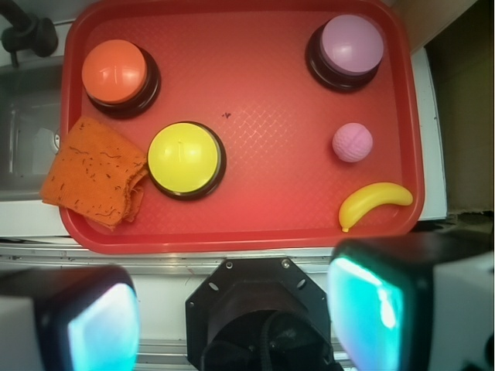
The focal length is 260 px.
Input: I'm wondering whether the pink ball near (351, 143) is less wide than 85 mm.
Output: yes
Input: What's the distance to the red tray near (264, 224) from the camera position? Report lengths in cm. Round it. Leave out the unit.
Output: 30
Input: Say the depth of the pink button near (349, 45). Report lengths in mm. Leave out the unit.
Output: 270
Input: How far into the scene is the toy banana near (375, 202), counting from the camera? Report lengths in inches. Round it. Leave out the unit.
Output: 11
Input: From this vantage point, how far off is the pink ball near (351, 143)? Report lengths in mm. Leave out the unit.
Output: 261
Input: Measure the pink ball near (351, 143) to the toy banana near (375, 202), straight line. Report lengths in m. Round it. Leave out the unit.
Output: 0.08
